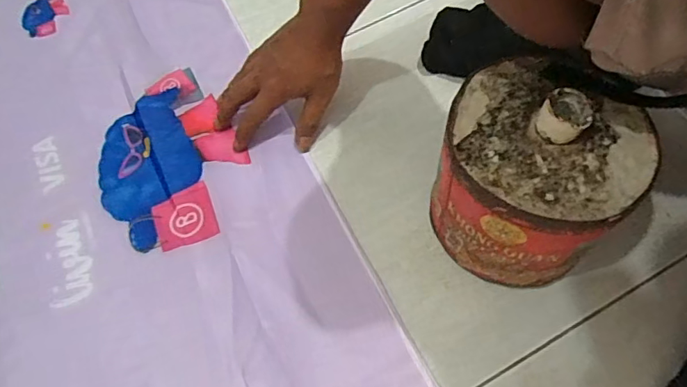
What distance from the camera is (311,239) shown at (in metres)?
0.483

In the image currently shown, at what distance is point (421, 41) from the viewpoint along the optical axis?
0.574 meters

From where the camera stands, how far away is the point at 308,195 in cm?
50.4

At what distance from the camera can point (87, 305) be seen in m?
0.482

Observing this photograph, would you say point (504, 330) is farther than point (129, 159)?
No

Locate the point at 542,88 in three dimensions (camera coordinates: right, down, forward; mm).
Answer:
(151, -80, 361)

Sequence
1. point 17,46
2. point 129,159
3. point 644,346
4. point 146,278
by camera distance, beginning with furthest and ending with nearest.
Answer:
point 17,46 → point 129,159 → point 146,278 → point 644,346

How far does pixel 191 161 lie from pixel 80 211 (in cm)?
12.0

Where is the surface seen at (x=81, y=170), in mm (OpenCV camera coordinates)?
(-278, -25, 541)

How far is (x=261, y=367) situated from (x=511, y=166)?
272 mm

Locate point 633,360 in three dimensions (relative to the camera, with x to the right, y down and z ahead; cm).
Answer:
(24.8, 14.1, 42.0)

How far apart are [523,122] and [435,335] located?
0.679ft

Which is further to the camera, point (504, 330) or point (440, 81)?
point (440, 81)

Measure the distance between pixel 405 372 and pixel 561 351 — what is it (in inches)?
5.35

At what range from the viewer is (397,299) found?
461mm

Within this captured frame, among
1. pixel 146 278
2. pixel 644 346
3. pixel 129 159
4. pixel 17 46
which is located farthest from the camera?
pixel 17 46

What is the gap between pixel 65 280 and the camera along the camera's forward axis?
49.3cm

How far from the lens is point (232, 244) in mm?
486

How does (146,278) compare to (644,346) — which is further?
(146,278)

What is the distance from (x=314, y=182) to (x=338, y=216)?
0.045 m

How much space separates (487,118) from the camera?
353 millimetres

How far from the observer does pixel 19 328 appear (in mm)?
474

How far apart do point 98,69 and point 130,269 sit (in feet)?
0.872
